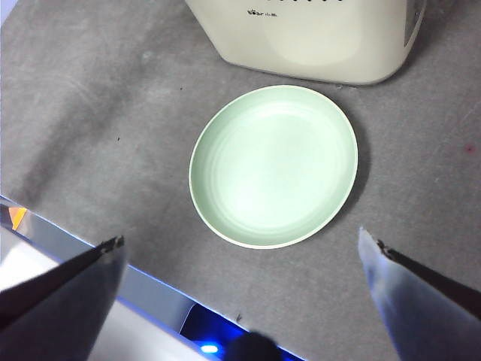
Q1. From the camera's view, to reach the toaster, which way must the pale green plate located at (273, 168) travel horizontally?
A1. right

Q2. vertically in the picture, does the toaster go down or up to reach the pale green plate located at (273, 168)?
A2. down

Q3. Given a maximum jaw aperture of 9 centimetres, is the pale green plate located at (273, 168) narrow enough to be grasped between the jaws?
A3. no

